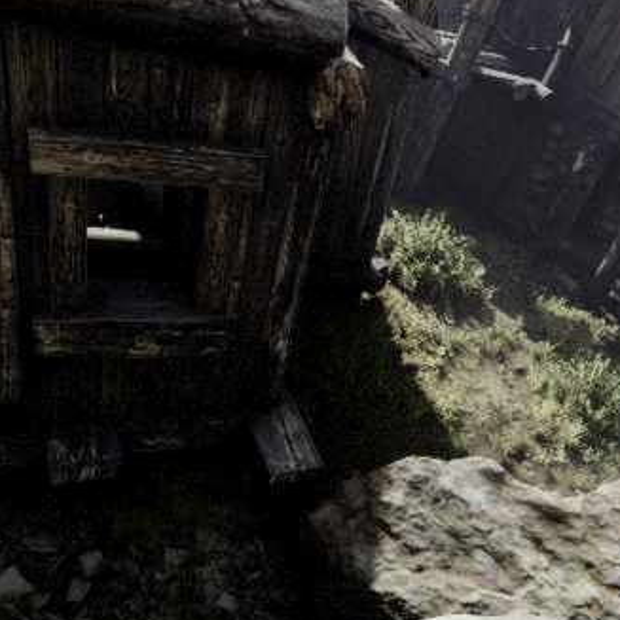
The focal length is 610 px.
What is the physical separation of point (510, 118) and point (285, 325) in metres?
9.84

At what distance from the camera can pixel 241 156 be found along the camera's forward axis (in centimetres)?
381

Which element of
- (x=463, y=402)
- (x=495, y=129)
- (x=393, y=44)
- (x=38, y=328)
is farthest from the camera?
(x=495, y=129)

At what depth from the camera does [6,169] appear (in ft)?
11.1

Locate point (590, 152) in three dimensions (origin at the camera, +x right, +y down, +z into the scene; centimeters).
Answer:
(477, -257, 1082)

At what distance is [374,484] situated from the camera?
14.2ft

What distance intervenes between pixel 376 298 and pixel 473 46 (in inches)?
203

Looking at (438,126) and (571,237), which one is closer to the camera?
(438,126)

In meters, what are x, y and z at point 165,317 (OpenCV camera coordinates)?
(-0.98, 0.08, 4.17)

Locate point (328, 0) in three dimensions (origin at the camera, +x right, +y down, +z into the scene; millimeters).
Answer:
(106, -1662, 3666)

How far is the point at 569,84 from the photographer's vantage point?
11423 mm

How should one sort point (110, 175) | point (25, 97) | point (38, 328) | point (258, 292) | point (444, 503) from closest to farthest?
point (25, 97), point (110, 175), point (38, 328), point (444, 503), point (258, 292)

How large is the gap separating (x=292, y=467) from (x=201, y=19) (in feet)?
9.82

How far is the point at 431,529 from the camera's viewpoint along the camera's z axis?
404cm

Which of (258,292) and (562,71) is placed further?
(562,71)

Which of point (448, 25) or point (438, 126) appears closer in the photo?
point (438, 126)

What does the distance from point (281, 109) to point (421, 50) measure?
3.35 metres

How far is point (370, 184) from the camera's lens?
726cm

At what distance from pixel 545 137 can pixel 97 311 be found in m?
10.2

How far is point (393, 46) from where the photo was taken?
21.3 feet

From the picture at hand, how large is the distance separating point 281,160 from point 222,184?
0.44m

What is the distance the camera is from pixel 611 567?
3881 millimetres

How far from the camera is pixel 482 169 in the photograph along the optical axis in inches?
520
